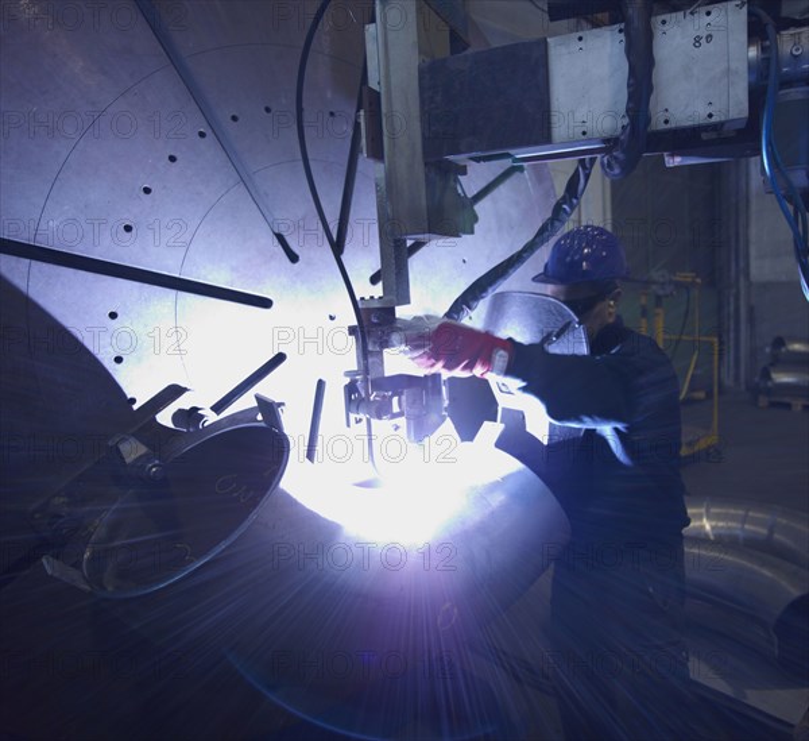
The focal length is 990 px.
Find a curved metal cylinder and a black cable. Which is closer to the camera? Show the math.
Curved metal cylinder: at (394, 605), depth ≈ 241.3 cm
Black cable: at (527, 247), depth ≈ 270.8 cm
Depths: 241.3 < 270.8
Answer: curved metal cylinder
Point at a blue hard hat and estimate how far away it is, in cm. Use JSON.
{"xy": [584, 258], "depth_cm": 295.8}
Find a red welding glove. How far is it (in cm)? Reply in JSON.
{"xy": [463, 351], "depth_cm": 246.3}
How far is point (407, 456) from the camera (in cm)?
248.3
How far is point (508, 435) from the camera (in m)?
2.828
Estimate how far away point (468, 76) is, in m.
2.183
